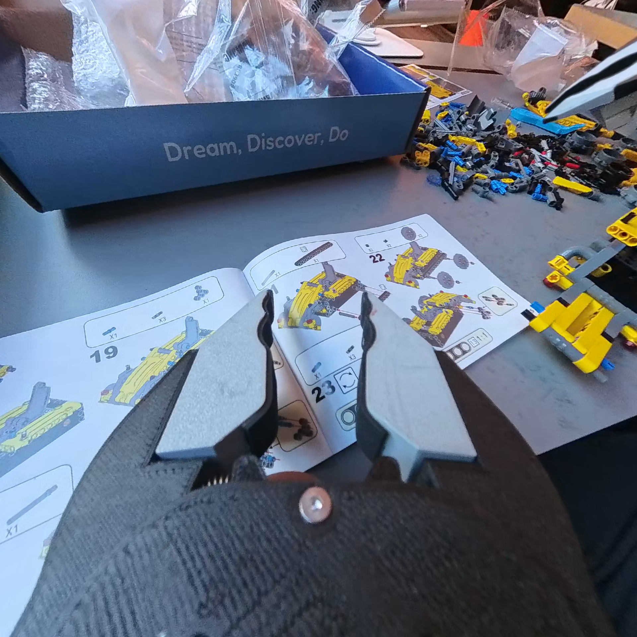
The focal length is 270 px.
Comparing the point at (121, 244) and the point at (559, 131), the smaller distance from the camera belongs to the point at (121, 244).
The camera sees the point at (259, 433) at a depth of 7.3 cm.
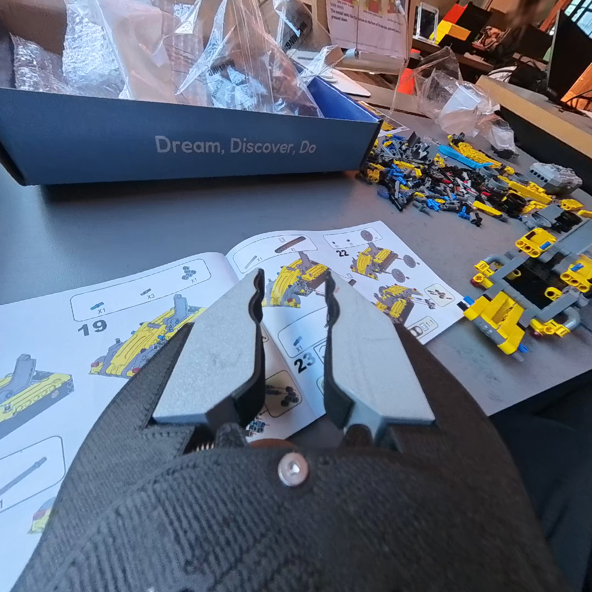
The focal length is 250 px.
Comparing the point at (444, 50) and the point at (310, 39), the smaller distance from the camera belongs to the point at (310, 39).
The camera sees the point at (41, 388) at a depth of 11.1 cm.
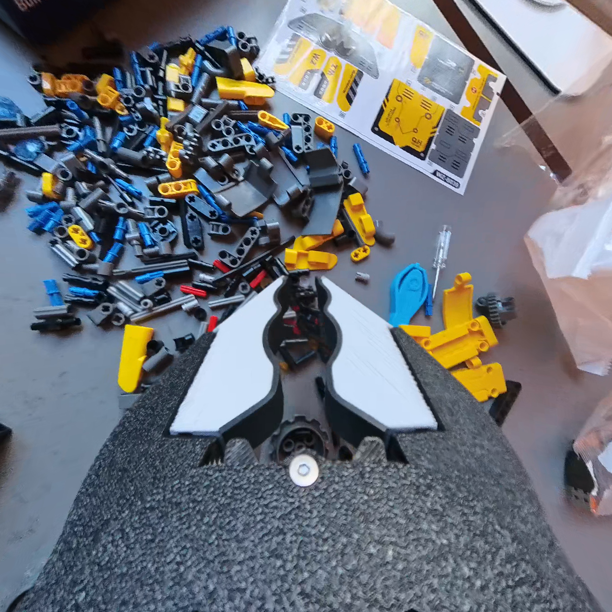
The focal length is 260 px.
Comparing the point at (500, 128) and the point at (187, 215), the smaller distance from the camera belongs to the point at (187, 215).
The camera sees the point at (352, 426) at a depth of 7.0 cm.
